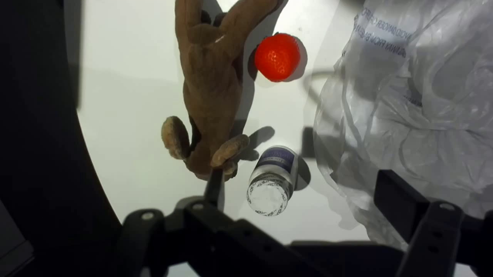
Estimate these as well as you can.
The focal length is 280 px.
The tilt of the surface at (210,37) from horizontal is 45°.
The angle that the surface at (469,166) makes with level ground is 12°.
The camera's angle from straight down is 26°.
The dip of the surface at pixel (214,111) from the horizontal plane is 40°.
